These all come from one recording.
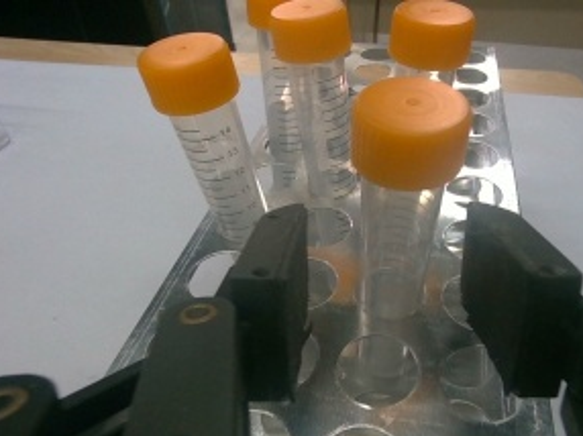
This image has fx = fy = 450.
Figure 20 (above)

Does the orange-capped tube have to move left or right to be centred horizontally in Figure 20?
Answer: left
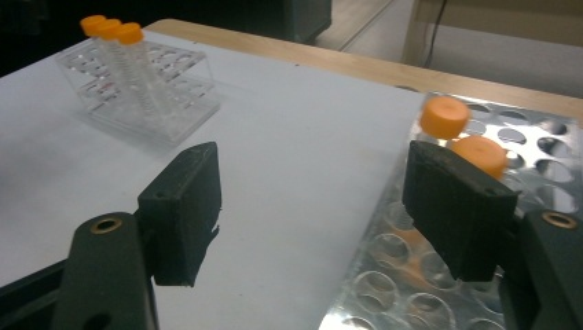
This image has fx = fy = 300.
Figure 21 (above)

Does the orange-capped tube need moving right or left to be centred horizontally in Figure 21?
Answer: right
